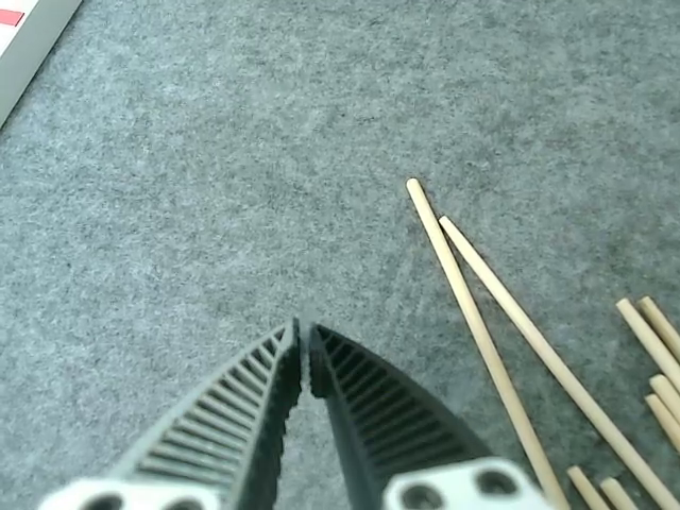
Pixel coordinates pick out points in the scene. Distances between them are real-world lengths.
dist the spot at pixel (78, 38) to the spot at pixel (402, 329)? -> As the crow flies, the spot at pixel (78, 38) to the spot at pixel (402, 329) is 25.2 cm.
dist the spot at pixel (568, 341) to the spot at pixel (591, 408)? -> As the crow flies, the spot at pixel (568, 341) to the spot at pixel (591, 408) is 2.5 cm.
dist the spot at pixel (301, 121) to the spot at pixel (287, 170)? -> As the crow flies, the spot at pixel (301, 121) to the spot at pixel (287, 170) is 2.8 cm.
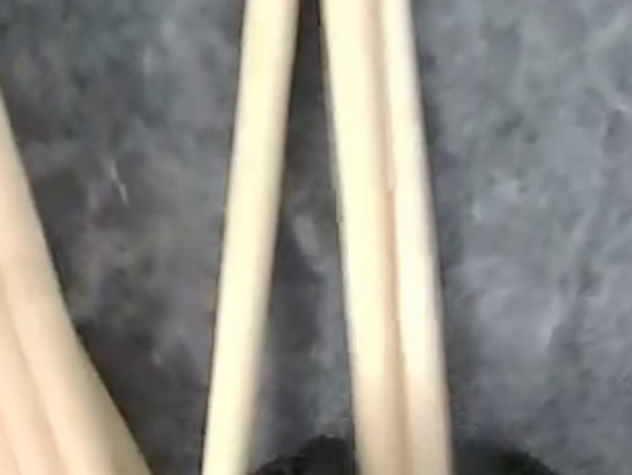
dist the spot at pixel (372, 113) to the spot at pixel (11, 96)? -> As the crow flies, the spot at pixel (372, 113) to the spot at pixel (11, 96) is 4.3 cm.
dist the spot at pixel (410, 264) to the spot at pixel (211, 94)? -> As the crow flies, the spot at pixel (410, 264) to the spot at pixel (211, 94) is 3.1 cm.
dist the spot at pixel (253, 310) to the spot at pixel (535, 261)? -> As the crow flies, the spot at pixel (253, 310) to the spot at pixel (535, 261) is 3.5 cm.
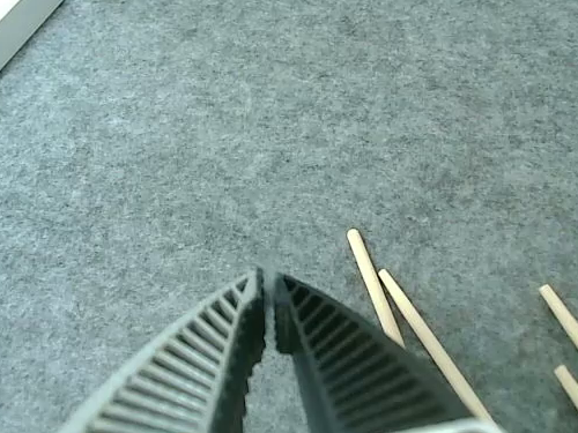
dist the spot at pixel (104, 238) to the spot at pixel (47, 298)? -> As the crow flies, the spot at pixel (104, 238) to the spot at pixel (47, 298) is 3.4 cm.
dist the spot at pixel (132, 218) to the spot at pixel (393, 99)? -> As the crow flies, the spot at pixel (132, 218) to the spot at pixel (393, 99) is 14.4 cm.
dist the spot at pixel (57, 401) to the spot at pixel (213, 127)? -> As the crow flies, the spot at pixel (57, 401) to the spot at pixel (213, 127) is 14.2 cm.
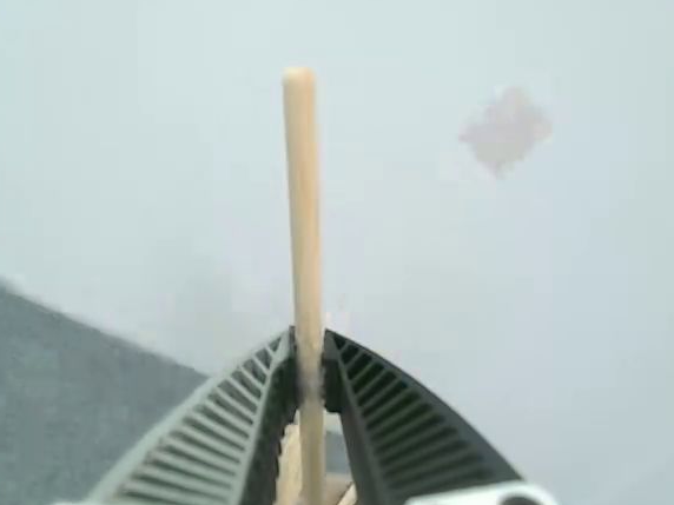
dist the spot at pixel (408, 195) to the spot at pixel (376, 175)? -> As the crow flies, the spot at pixel (408, 195) to the spot at pixel (376, 175) is 3.6 cm.
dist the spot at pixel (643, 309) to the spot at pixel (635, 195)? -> As the crow flies, the spot at pixel (643, 309) to the spot at pixel (635, 195) is 14.3 cm.
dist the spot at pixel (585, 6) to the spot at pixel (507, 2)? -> As the crow flies, the spot at pixel (585, 6) to the spot at pixel (507, 2) is 6.2 cm.
